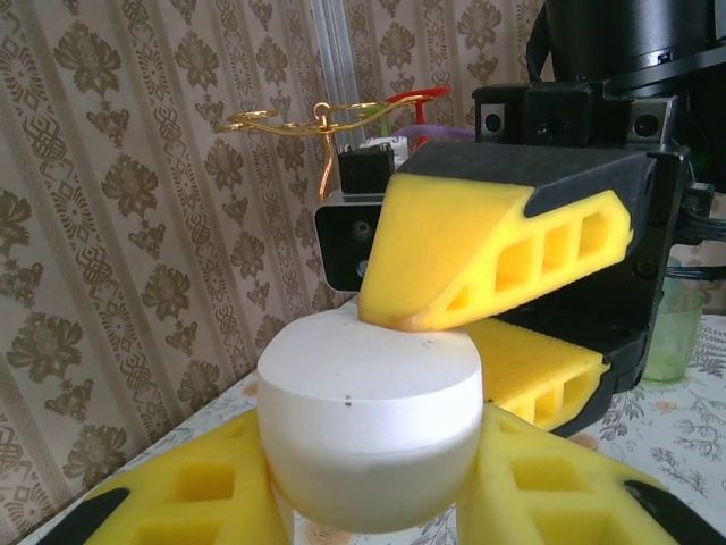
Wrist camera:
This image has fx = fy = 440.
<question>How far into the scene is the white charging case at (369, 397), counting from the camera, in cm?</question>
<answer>6.4 cm</answer>
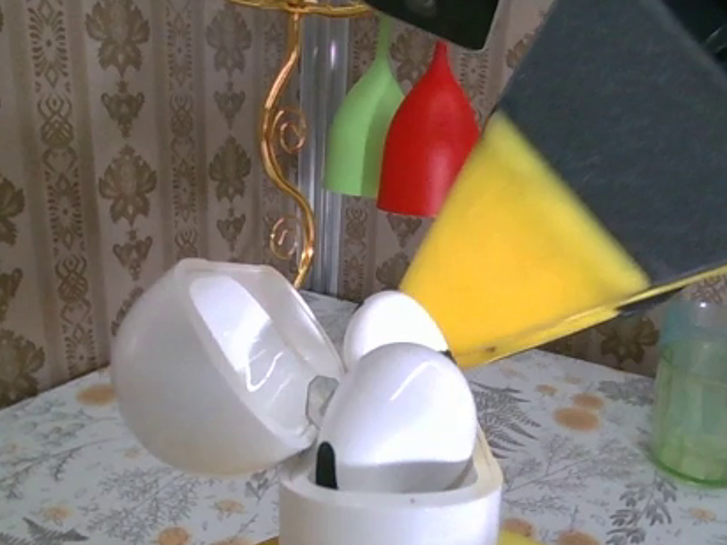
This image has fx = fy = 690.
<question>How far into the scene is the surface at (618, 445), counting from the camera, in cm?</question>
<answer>54.9 cm</answer>
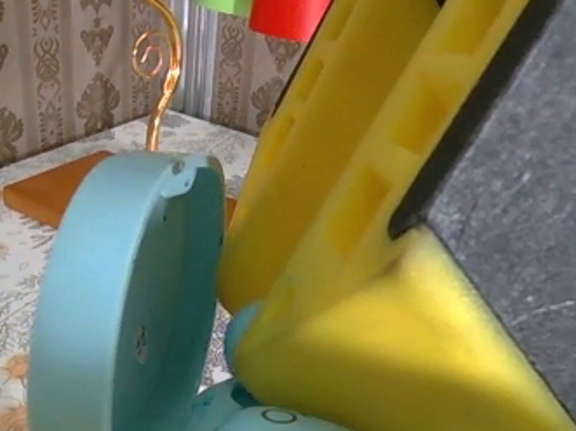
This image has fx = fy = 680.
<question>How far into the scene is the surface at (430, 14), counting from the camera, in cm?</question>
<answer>10.8 cm</answer>
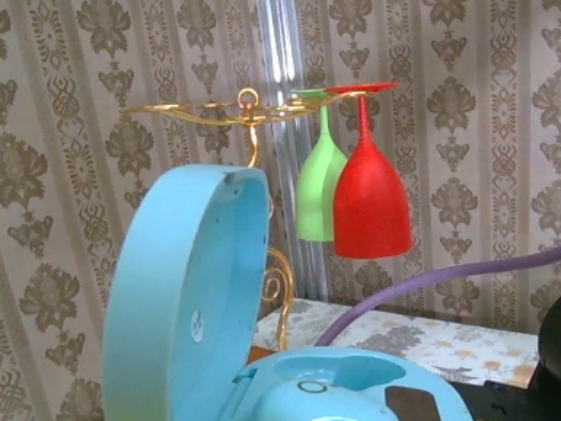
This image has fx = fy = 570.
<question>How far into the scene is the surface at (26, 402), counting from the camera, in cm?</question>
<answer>59.7 cm</answer>
